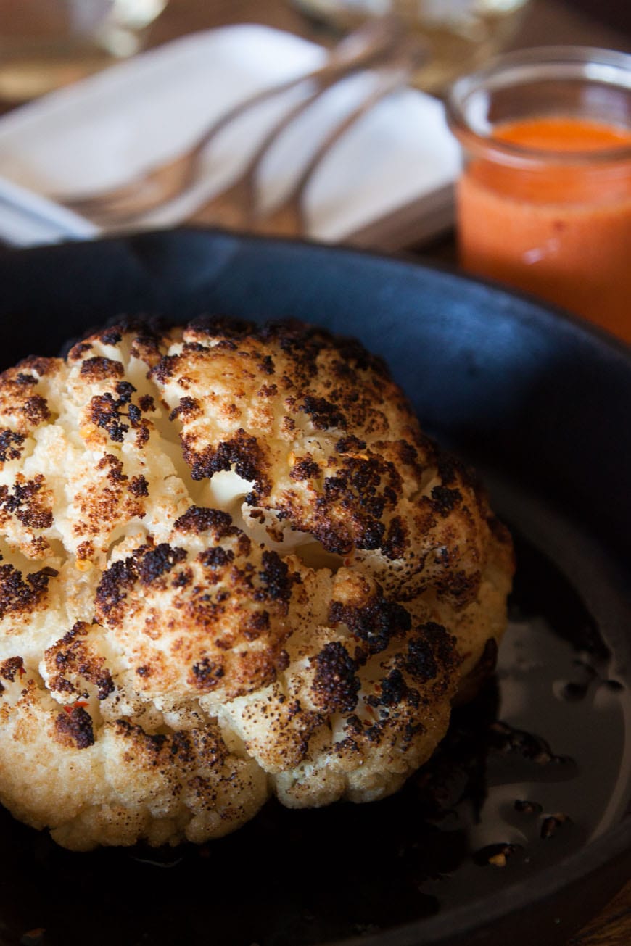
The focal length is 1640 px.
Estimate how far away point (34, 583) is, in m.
0.417
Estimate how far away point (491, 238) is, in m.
0.570
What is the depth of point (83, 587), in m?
0.419
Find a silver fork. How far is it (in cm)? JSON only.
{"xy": [189, 161], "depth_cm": 65.1}
